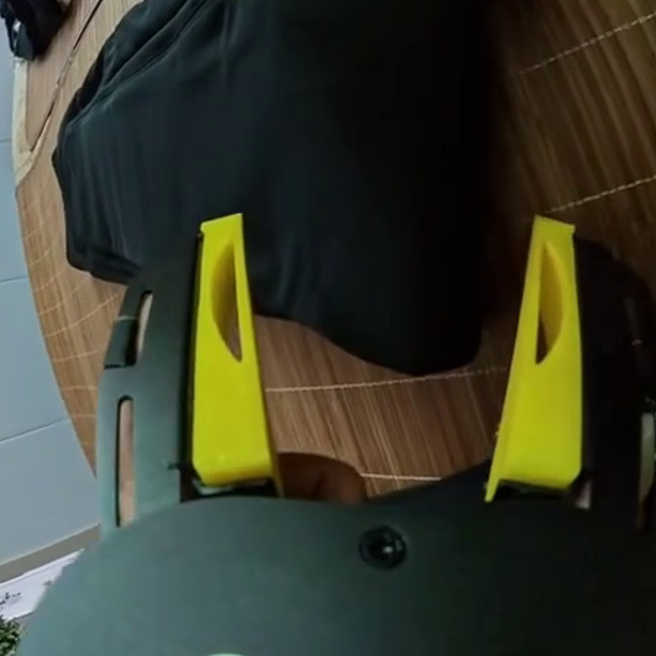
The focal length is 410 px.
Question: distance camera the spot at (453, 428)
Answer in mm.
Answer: 234 mm

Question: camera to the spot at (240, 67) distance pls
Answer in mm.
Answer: 176 mm

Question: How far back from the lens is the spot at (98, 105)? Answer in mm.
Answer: 301 mm

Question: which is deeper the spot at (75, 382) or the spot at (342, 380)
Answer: the spot at (75, 382)

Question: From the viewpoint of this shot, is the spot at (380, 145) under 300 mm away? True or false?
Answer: true

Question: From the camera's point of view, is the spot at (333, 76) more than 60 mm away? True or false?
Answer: true

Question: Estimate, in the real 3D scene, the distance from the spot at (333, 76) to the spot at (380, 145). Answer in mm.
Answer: 36 mm

